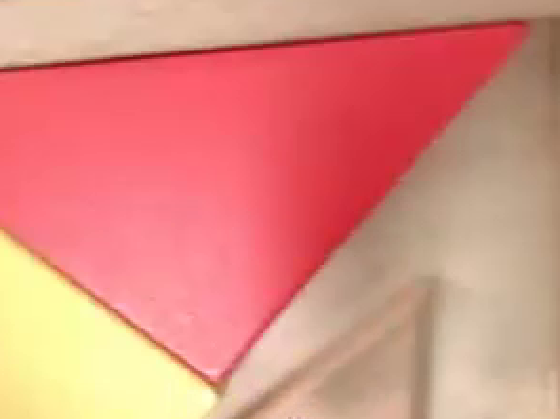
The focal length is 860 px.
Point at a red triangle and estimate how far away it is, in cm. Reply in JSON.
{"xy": [187, 185], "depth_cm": 12.6}
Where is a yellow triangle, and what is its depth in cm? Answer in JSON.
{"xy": [52, 404], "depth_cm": 14.2}
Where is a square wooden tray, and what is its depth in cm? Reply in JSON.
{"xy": [551, 132], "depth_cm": 12.4}
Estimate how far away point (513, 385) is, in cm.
14.2
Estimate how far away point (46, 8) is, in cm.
11.9
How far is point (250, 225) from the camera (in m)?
0.127
